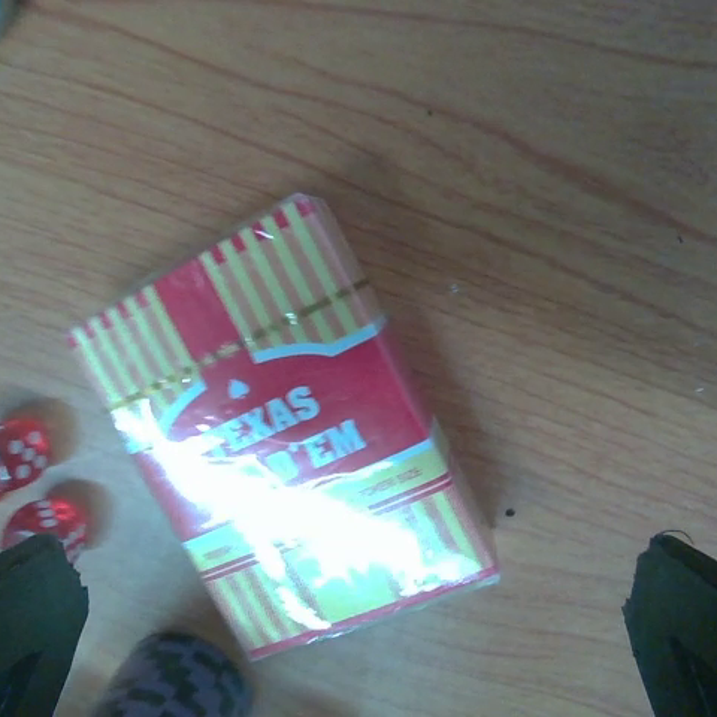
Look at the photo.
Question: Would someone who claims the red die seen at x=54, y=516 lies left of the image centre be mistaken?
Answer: no

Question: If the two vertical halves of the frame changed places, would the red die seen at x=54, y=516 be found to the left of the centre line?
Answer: no

